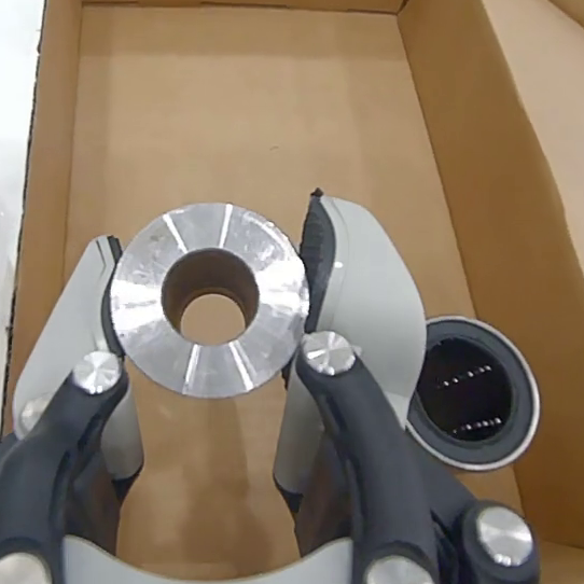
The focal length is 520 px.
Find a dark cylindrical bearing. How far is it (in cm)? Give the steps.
Position in the image: (476, 401)
Opposite edges: (462, 468), (492, 327)
Apparent size = sqrt((492 - 462)^2 + (468 - 327)^2) = 144 px
True size ≈ 5.0 cm
Depth = focal length * true size / apparent size = 520 * 5.0 / 144 = 18.1 cm
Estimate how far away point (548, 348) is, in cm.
21.3
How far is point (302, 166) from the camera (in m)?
0.28
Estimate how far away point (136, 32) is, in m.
0.31
